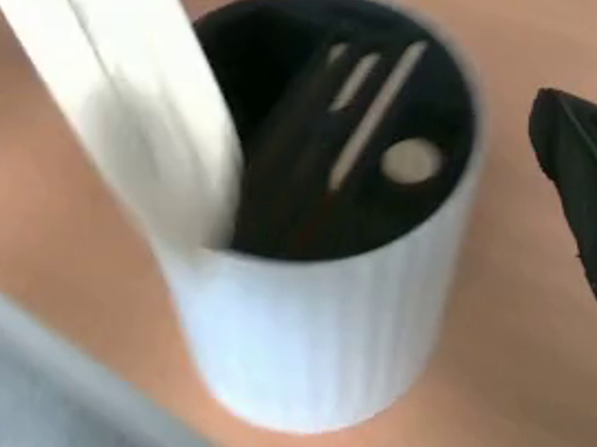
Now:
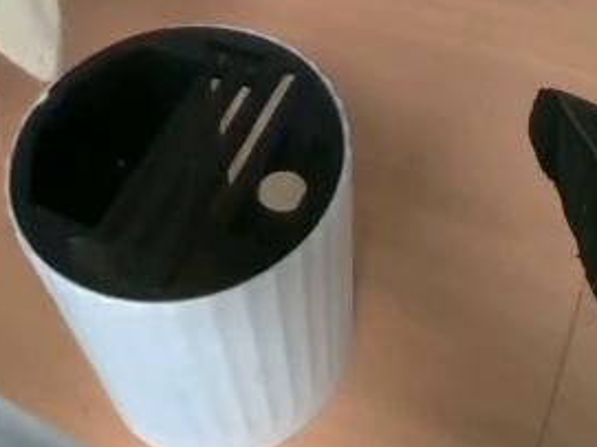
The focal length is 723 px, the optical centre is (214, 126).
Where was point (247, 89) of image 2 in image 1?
[376, 55]
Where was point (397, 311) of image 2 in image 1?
[487, 298]
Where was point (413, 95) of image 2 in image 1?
[509, 80]
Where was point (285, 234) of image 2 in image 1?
[411, 206]
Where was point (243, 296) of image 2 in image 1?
[369, 266]
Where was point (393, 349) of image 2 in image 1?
[482, 335]
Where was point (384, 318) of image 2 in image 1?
[473, 303]
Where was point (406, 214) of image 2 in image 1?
[499, 200]
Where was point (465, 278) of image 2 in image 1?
[561, 270]
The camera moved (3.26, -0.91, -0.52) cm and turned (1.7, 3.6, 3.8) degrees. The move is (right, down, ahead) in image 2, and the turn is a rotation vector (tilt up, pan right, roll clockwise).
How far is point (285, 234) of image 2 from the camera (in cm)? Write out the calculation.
Match in image 1: (411, 206)
Lens distortion: small
Without the rotation = (411, 206) rotated by (-1.7, -3.6, -3.8) degrees = (369, 215)
Shift in x = 369 − 285 = 84 px
Pixels from centre = 369 − 214 = 155 px
Depth = (focal length × move right − pixels from centre × move ahead) ÷ shift = (723 × 3.26 − 155 × (-0.52)) ÷ 84 = (2356.98 − (-80.6)) ÷ 84 = 2437.58 ÷ 84 = 29.0 cm
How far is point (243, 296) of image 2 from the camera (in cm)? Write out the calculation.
Match in image 1: (369, 266)
Lens distortion: small
Without the rotation = (369, 266) rotated by (-1.7, -3.6, -3.8) degrees = (332, 278)
Shift in x = 332 − 243 = 89 px
Pixels from centre = 332 − 214 = 118 px
Depth = (focal length × move right − pixels from centre × move ahead) ÷ shift = (723 × 3.26 − 118 × (-0.52)) ÷ 89 = (2356.98 − (-61.36)) ÷ 89 = 2418.34 ÷ 89 = 27.2 cm
